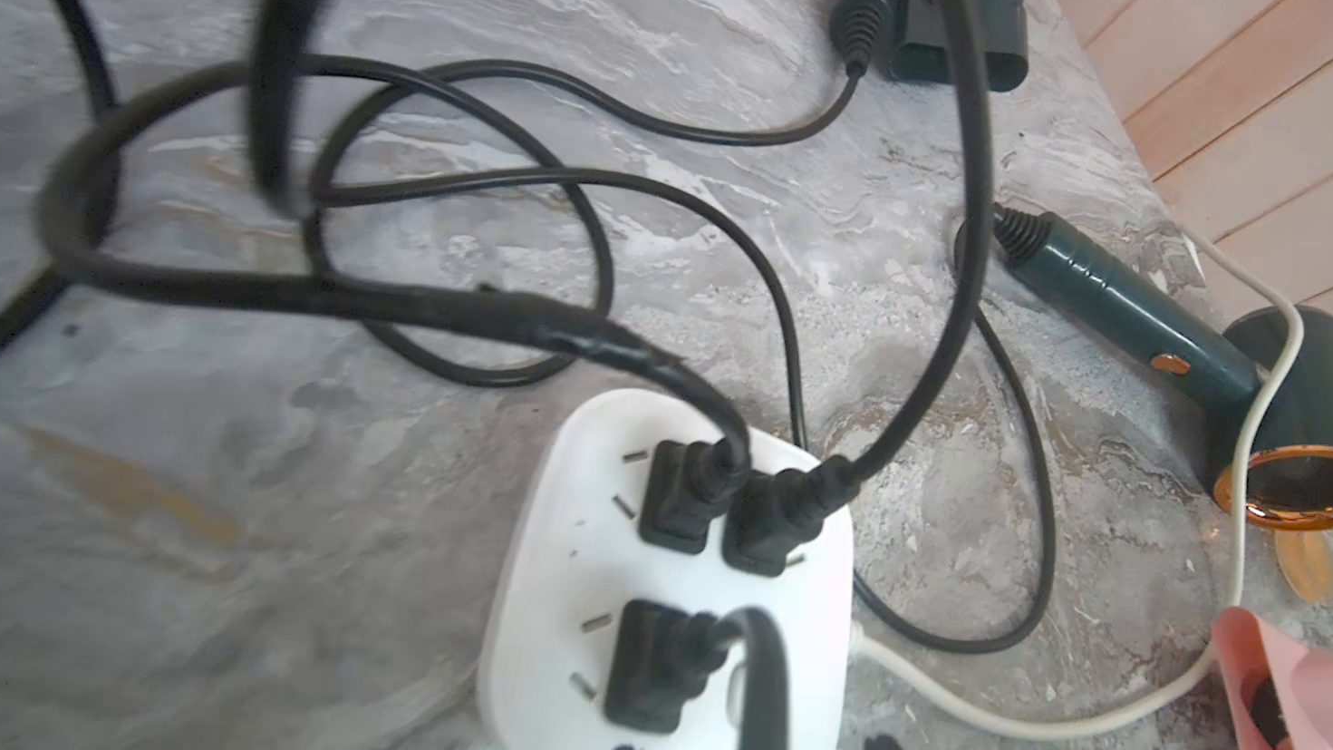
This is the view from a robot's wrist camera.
**A tight bounding box around the white power strip must grow to also include the dark blow dryer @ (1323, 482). Which side edge has to be pushed outward, the left or right one?
Options: left | right**
right

**Which vertical rule-of-thirds line is the dark blow dryer nearer to: left or right?
Options: right | left**
right

**Would a student be correct in claiming the camera is closer to the dark blow dryer than to the black plug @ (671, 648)?
Options: yes | no**
no

